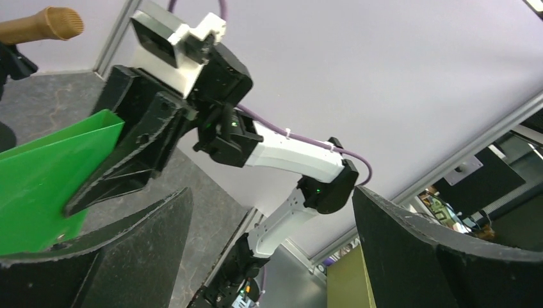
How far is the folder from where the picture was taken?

0.165m

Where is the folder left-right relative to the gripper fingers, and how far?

0.135m left

